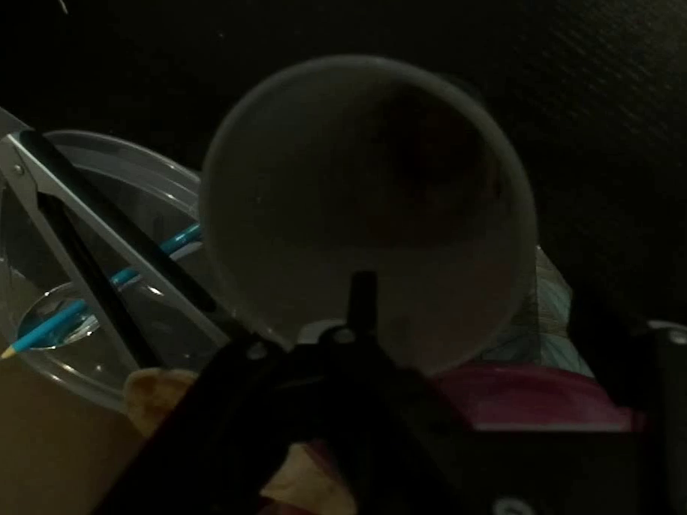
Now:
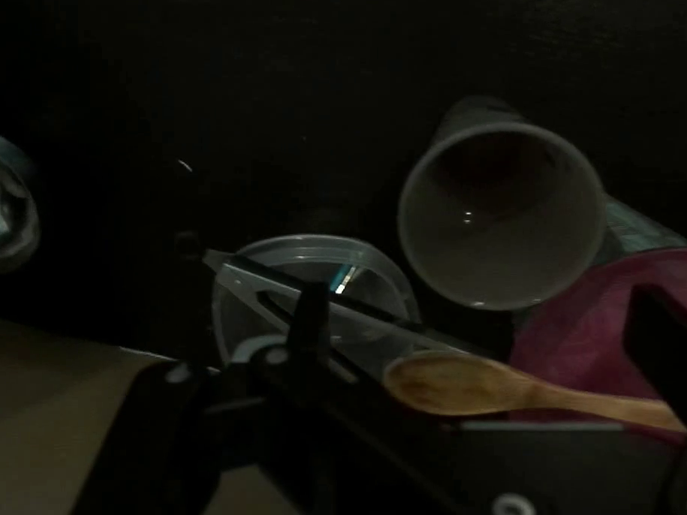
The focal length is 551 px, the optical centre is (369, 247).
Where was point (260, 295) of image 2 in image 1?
[43, 199]
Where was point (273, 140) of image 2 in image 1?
[182, 20]
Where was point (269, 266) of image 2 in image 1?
[80, 169]
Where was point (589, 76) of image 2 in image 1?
[600, 115]
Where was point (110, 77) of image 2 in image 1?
out of view
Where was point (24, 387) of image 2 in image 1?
out of view
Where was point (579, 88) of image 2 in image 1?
[582, 125]
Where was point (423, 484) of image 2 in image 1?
on the gripper
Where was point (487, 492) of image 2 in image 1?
on the gripper
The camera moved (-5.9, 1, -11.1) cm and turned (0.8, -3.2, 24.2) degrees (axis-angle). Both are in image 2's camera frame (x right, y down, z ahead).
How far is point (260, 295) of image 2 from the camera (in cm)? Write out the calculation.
Same point in image 1: (43, 199)
Lens distortion: small
Corrected for the turn = (43, 199) rotated by (-0.8, 3.2, -24.2) degrees = (92, 335)
Disparity in x = 92 - 260 = -168 px
Pixels from centre = 92 - 369 = -277 px
Depth = (focal length * move right - pixels from centre * move ahead) / disparity = (551 * (-5.9) - (-277) * (-11.1)) / (-168) = (-3250.9 - 3074.7) / (-168) = -6325.6 / (-168) = 37.7 cm
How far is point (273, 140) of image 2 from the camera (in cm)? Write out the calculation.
Same point in image 1: (182, 20)
Lens distortion: small
Corrected for the turn = (182, 20) rotated by (-0.8, 3.2, -24.2) degrees = (143, 121)
Disparity in x = 143 - 273 = -130 px
Pixels from centre = 143 - 369 = -226 px
Depth = (focal length * move right - pixels from centre * move ahead) / disparity = (551 * (-5.9) - (-226) * (-11.1)) / (-130) = (-3250.9 - 2508.6) / (-130) = -5759.5 / (-130) = 44.3 cm
